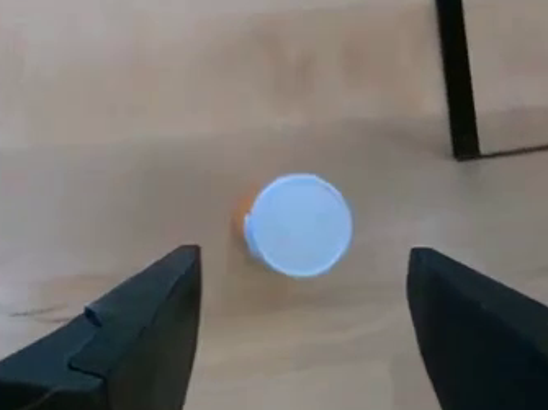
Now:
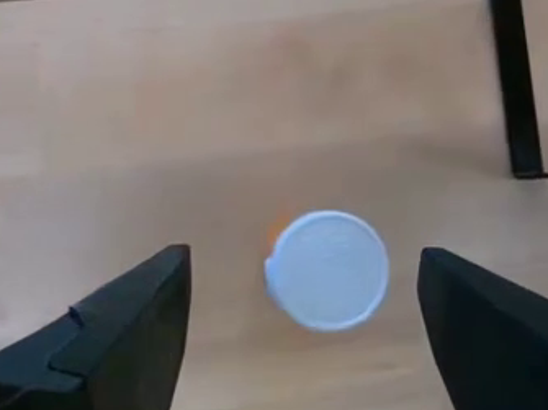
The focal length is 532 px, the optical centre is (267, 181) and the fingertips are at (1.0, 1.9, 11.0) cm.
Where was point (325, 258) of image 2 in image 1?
[297, 213]
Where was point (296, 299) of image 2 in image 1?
[270, 249]
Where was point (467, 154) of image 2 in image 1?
[414, 138]
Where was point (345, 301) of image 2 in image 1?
[313, 252]
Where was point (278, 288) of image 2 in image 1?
[255, 239]
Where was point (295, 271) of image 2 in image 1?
[270, 225]
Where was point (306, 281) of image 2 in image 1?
[280, 233]
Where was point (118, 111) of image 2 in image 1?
[99, 92]
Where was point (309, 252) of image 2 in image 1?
[283, 208]
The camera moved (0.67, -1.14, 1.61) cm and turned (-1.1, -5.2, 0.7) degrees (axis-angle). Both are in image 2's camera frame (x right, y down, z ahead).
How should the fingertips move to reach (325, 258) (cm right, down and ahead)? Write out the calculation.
Match in image 1: (297, 213)
Lens distortion: small
Corrected for the turn = (297, 213) rotated by (1.1, 5.2, -0.7) degrees = (346, 202)
Parallax in y = 202 - 258 = -56 px
Pixels from centre = 202 - 181 = 21 px
Depth = (focal length × move down - pixels from centre × move ahead) / parallax = (532 × (-1.14) - 21 × 1.61) / (-56) = (-606.48 - 33.81) / (-56) = -640.29 / (-56) = 11.4 cm
Right of the camera = (x - centre x) × depth / focal length = (325 - 267) × 11.4 / 532 = 1.2 cm
Down from the camera = (y - centre y) × depth / focal length = (258 - 181) × 11.4 / 532 = 1.7 cm
From the fingertips = (right, down, depth) - fingertips = (1.2, 1.7, 11.4) - (1.0, 1.9, 11.0) = (0.2, -0.2, 0.4) cm
Between the fingers? maybe
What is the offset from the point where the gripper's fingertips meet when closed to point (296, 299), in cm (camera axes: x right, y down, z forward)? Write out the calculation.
Match in image 1: (270, 249)
Lens distortion: small
Corrected for the turn = (270, 249) rotated by (1.1, 5.2, -0.7) degrees = (319, 239)
Parallax in y = 239 - 299 = -60 px
Pixels from centre = 239 - 181 = 58 px
Depth = (focal length × move down - pixels from centre × move ahead) / parallax = (532 × (-1.14) - 58 × 1.61) / (-60) = (-606.48 - 93.38) / (-60) = -699.86 / (-60) = 11.7 cm
Right of the camera = (x - centre x) × depth / focal length = (296 - 267) × 11.7 / 532 = 0.6 cm
Down from the camera = (y - centre y) × depth / focal length = (299 - 181) × 11.7 / 532 = 2.6 cm
From the fingertips = (right, down, depth) - fingertips = (0.6, 2.6, 11.7) - (1.0, 1.9, 11.0) = (-0.4, 0.7, 0.7) cm
Between the fingers? yes
